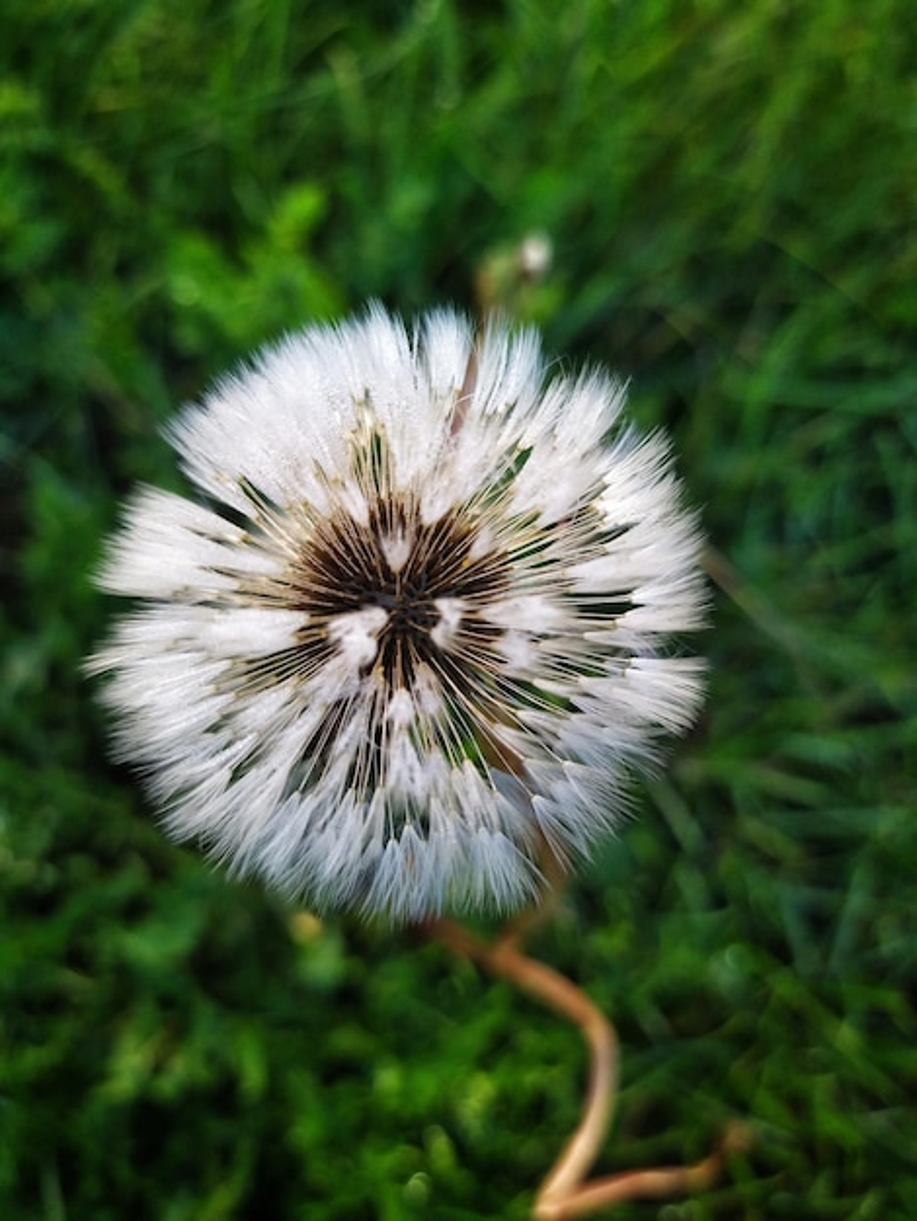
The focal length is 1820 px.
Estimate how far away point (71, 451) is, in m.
0.19
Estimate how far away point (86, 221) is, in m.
0.19
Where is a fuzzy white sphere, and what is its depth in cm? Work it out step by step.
Pixel: (400, 619)
Endpoints: (219, 853), (594, 373)
Size in the image = √((594 − 219)² + (853 − 373)²) = 609 px
Real size ≈ 4.4 cm
Distance = focal length × real size ÷ size in the image = 1820 × 4.4 ÷ 609 = 13.1 cm
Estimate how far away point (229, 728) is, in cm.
13.1
